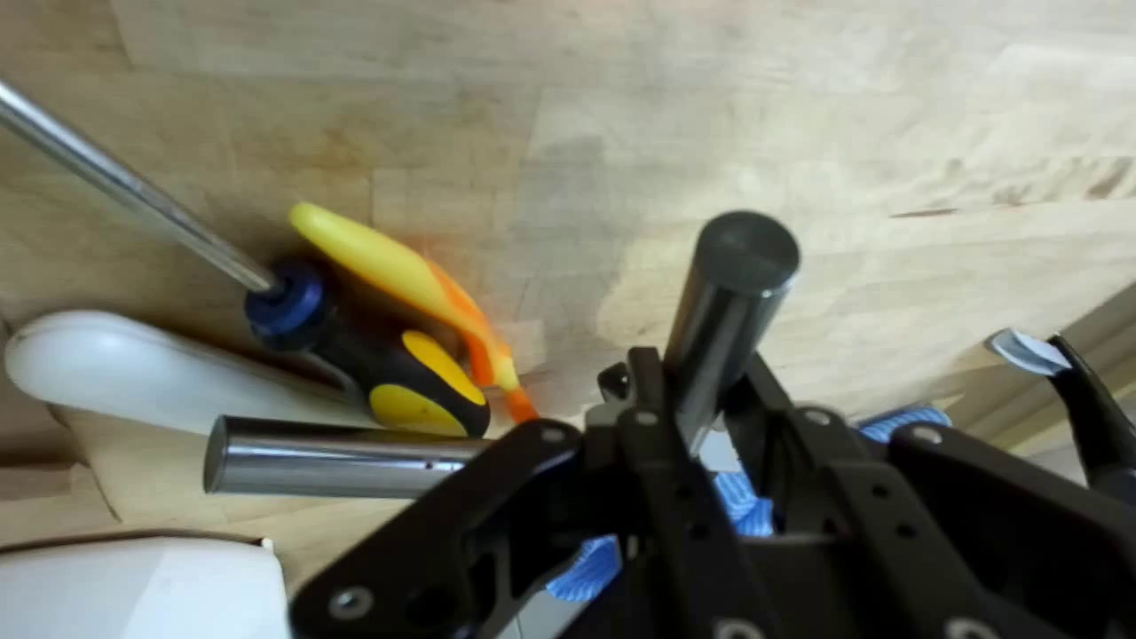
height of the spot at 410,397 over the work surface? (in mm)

26

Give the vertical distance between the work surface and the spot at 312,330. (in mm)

19

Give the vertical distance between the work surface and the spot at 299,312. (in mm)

17

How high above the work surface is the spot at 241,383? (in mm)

16

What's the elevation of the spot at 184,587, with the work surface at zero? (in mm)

21

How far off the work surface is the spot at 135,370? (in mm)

17

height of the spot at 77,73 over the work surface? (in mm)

0

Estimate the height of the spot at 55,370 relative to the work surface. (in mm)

16

